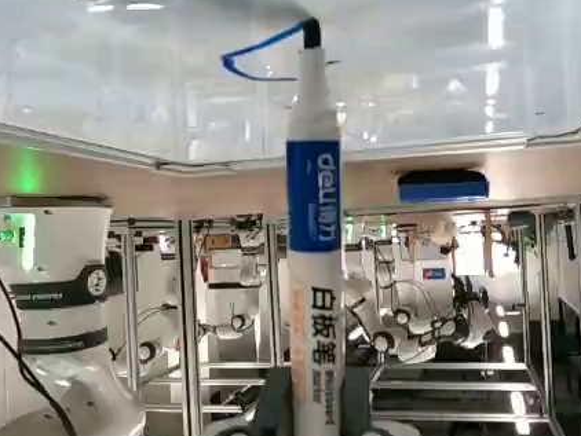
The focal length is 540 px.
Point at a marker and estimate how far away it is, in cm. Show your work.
Position in the image: (314, 135)
Edge pixels: (289, 274), (342, 273)
Apparent size = √((342 − 289)² + (274 − 273)²) = 53 px
True size ≈ 1.3 cm
Depth = focal length × true size / apparent size = 540 × 1.3 / 53 = 13.2 cm
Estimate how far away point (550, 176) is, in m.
0.790
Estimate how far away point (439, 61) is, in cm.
18.4
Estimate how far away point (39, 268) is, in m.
0.720
